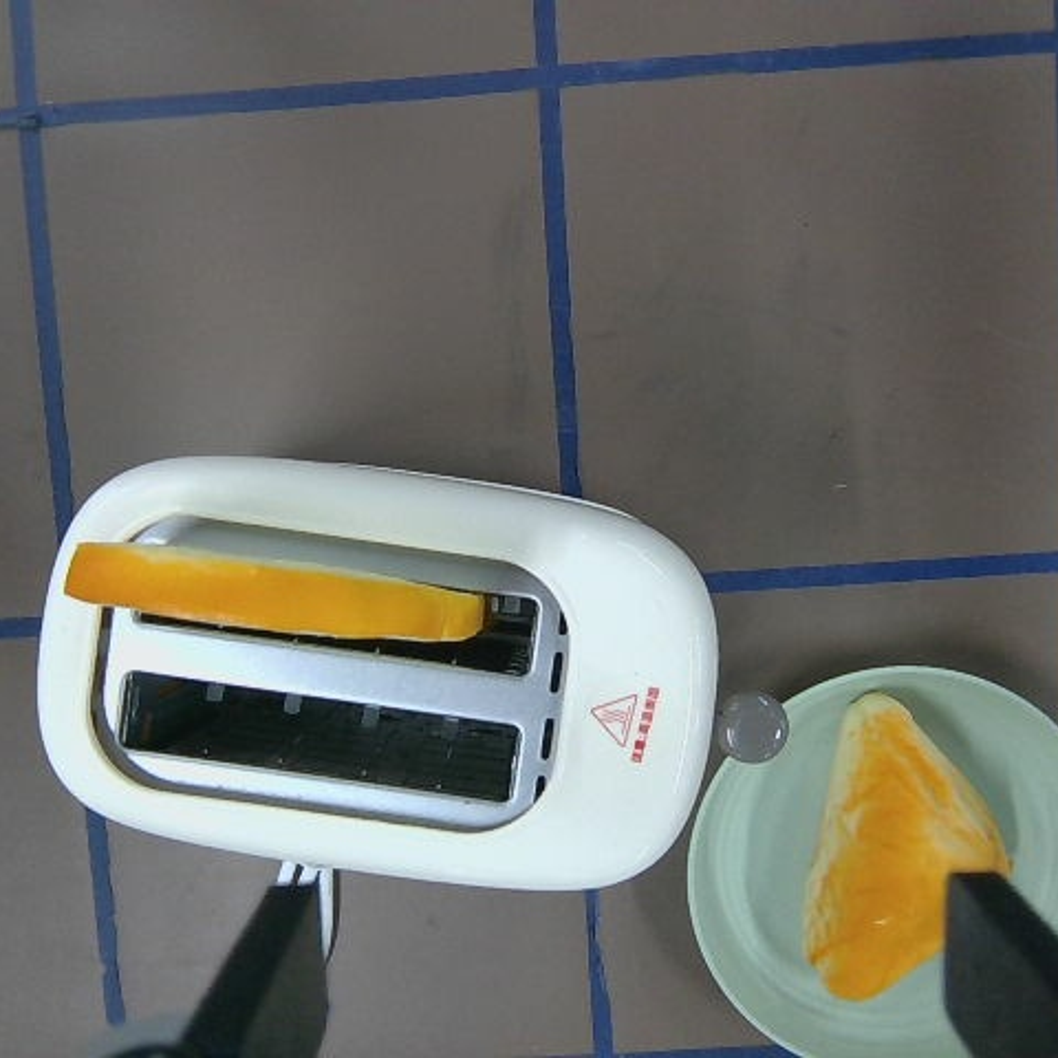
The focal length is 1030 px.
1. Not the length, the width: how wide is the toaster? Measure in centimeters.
13.1
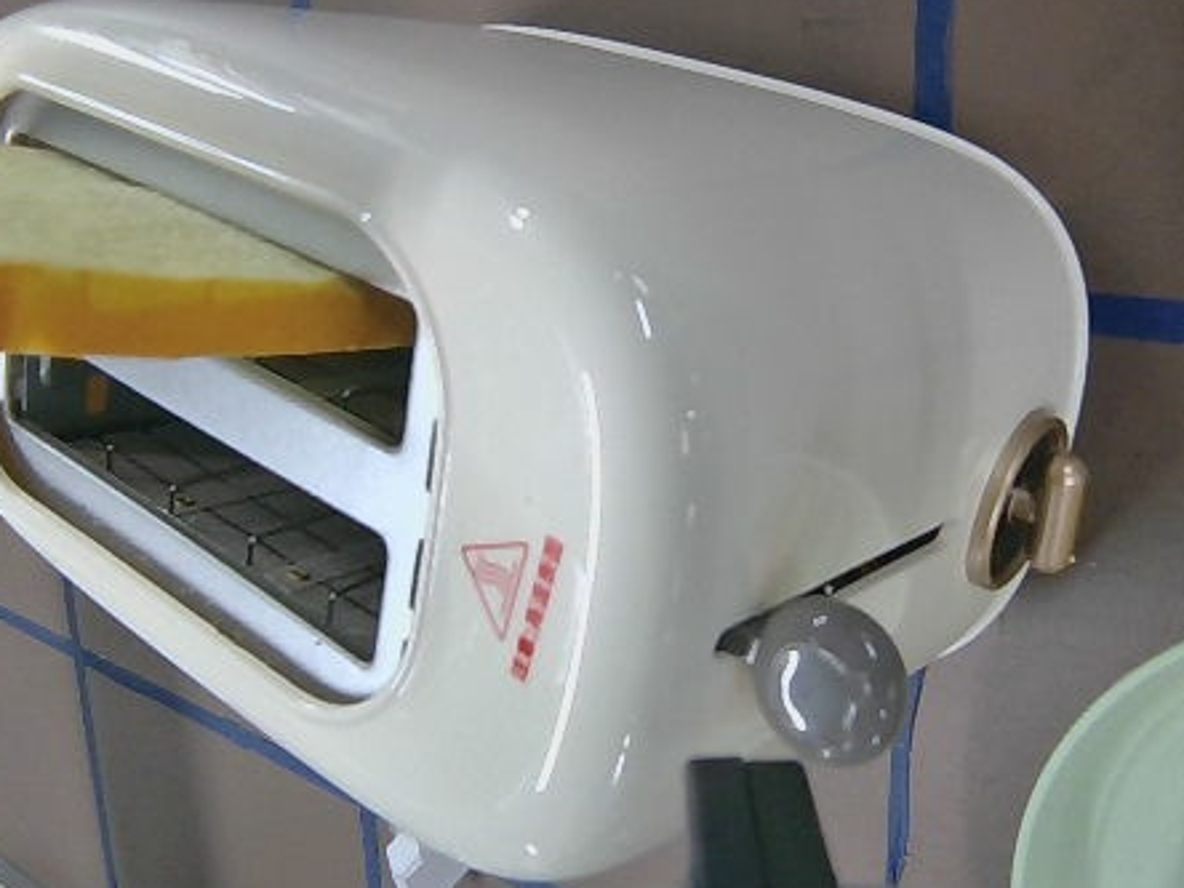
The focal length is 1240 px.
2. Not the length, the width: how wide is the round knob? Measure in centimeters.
2.2
